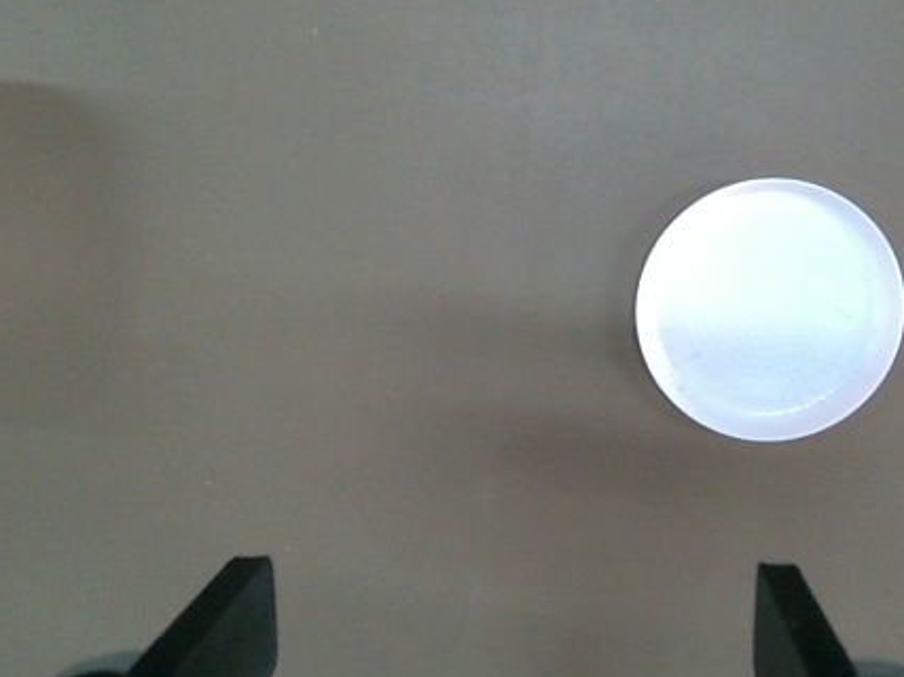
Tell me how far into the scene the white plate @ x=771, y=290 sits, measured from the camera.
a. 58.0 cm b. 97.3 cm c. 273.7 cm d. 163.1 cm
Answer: a.
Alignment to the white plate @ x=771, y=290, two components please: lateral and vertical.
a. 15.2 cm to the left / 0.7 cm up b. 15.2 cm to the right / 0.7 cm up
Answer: b.
